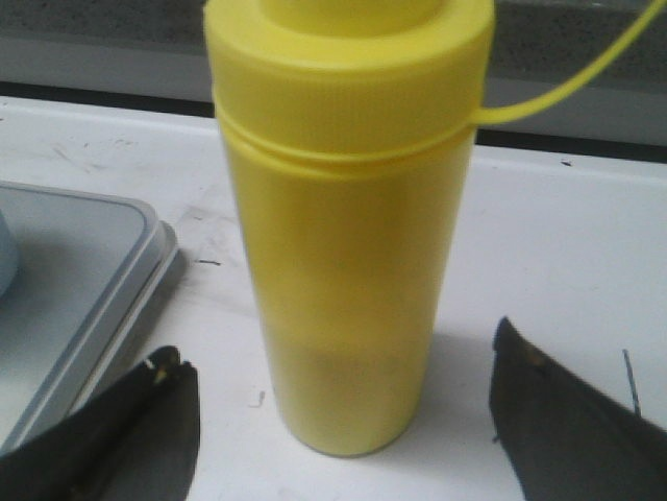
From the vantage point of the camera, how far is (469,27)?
0.332 ft

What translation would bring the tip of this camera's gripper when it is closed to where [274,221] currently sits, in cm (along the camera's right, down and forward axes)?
(-1.6, -3.6, 0.7)

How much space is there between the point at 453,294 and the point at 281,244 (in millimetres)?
155

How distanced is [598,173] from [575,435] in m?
0.29

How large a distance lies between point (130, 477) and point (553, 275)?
0.24 m

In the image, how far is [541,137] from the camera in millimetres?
344

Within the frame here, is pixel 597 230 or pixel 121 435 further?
pixel 597 230

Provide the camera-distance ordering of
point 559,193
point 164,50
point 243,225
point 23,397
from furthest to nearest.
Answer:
point 164,50 > point 559,193 > point 23,397 > point 243,225

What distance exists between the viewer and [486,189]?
318mm

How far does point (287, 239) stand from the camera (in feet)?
0.41

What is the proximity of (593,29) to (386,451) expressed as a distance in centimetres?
23.9

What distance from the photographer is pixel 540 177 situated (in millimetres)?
324

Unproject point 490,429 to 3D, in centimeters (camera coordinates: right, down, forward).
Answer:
(6.5, 7.8, 21.0)

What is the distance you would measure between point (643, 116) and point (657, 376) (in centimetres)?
16.7

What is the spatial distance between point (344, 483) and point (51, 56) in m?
0.35

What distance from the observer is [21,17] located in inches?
13.65

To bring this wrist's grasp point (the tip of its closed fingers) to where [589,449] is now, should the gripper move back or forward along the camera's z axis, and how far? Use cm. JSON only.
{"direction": "back", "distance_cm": 4.2}

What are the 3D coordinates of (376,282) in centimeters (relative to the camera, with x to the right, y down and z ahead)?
(1.2, 1.1, 13.2)

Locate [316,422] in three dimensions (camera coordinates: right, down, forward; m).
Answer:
(-0.005, 0.067, 0.189)

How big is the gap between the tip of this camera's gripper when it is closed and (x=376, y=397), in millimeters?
65

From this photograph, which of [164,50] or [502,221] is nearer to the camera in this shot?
[502,221]

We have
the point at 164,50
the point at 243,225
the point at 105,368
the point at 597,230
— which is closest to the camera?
the point at 243,225

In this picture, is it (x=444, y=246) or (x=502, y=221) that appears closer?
(x=444, y=246)

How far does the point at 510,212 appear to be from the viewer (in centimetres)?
30.3

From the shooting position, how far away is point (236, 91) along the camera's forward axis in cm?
10.6

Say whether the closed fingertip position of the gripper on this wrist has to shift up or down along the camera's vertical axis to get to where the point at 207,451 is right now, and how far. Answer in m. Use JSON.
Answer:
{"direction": "down", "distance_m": 0.053}

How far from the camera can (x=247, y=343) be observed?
0.794 ft
